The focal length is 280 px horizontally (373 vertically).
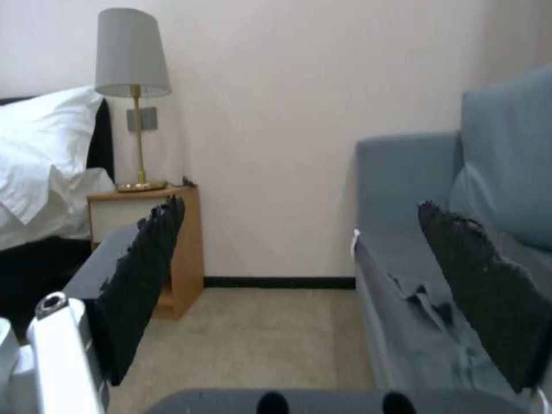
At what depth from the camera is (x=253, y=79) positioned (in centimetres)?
143.4

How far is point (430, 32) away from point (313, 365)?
1.216 metres

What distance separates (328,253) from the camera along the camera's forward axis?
1.460 m

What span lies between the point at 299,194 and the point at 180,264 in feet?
2.092

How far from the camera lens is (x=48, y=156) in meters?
1.255

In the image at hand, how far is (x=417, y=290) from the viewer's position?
0.540 m

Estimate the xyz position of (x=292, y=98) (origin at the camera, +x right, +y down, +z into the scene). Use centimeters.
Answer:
(8.2, -41.8, 141.4)

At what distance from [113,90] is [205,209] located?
60.1 centimetres

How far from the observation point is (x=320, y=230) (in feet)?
4.772

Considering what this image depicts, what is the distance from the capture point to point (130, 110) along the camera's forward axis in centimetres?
154.2

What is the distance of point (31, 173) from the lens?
992mm

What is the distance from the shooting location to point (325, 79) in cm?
137.8

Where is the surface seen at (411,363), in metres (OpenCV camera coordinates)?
(0.204, 0.175, 0.418)

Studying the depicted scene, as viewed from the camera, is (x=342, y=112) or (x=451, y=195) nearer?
(x=451, y=195)

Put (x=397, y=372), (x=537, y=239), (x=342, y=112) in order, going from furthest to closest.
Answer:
(x=342, y=112) > (x=537, y=239) > (x=397, y=372)

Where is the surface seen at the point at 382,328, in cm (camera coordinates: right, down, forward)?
(22.9, 19.4, 60.1)

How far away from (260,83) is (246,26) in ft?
0.722

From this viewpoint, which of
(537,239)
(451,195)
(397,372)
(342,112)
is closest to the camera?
(397,372)

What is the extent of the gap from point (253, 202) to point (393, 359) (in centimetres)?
107.9

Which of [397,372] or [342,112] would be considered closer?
[397,372]

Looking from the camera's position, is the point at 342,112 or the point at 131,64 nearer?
the point at 131,64

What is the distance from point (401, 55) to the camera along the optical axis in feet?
4.296

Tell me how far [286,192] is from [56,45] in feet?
4.641
